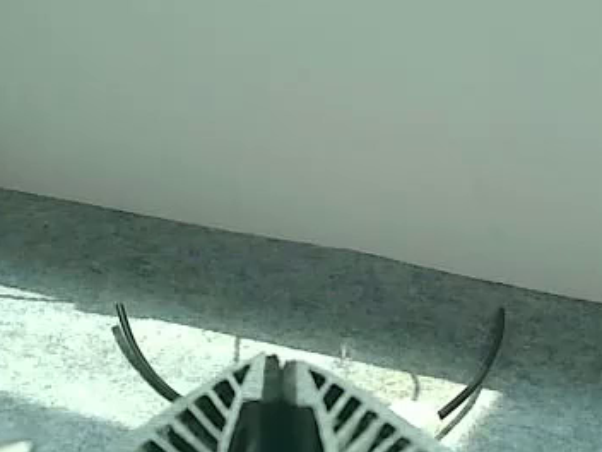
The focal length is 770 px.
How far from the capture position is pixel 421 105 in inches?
17.83

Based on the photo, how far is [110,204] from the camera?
54.6 cm

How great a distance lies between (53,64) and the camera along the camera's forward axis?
0.505 m

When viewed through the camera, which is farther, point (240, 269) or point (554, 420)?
point (240, 269)

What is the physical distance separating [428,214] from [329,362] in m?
0.126

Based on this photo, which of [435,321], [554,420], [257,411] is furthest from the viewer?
[435,321]

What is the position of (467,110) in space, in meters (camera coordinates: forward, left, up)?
(0.447, -0.098, 0.068)

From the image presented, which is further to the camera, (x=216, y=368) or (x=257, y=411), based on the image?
(x=216, y=368)

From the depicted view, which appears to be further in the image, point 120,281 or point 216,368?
point 120,281

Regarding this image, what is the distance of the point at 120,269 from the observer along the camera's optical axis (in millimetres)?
475

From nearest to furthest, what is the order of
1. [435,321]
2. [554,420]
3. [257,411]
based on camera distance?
[257,411]
[554,420]
[435,321]

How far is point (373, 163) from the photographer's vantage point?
18.91 inches

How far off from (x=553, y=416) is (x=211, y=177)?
0.855 feet

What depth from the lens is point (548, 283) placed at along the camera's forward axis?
1.599 feet

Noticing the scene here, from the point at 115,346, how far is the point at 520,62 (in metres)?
0.269

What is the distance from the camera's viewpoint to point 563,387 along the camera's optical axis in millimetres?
419

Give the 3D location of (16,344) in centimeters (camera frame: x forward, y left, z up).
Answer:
(40.5, 14.5, -6.1)

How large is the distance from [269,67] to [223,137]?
0.059m

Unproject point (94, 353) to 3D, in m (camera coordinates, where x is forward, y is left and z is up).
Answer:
(0.406, 0.106, -0.066)

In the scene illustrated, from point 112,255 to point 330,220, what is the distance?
140mm

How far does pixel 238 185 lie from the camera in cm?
51.2

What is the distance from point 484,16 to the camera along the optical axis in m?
0.416

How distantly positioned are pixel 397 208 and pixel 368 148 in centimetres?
4.4
